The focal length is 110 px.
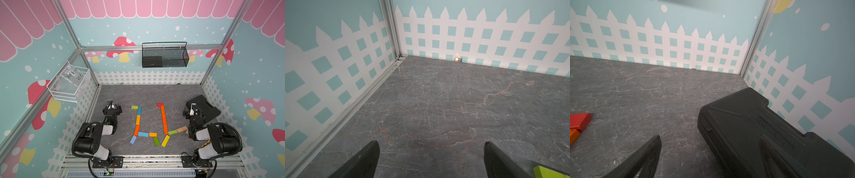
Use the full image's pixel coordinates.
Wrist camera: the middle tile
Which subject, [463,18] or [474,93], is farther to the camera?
[463,18]

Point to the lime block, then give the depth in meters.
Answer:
(556, 177), 0.151 meters

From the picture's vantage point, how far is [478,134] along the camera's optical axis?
0.213m

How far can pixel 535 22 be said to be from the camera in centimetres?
30.8

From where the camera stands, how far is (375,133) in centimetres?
21.9

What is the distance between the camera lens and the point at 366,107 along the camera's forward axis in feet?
0.867

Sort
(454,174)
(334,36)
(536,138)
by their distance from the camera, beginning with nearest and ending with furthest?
1. (454,174)
2. (536,138)
3. (334,36)

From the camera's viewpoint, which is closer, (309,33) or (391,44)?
(309,33)

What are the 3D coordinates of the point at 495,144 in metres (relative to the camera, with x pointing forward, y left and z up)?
(0.198, -0.126, -0.095)

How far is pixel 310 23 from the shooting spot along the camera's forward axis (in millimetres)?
220

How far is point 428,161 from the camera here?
7.21 inches

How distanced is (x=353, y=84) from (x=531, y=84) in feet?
1.739

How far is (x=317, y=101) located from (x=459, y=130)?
32.2 centimetres

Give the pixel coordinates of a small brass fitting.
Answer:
(457, 59)

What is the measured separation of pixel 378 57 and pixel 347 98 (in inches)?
6.72

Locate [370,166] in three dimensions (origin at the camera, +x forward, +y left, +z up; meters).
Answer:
(0.089, 0.045, -0.058)

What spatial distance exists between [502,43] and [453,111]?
30.3cm

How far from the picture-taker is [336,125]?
288 mm

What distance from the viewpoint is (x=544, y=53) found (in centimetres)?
34.7
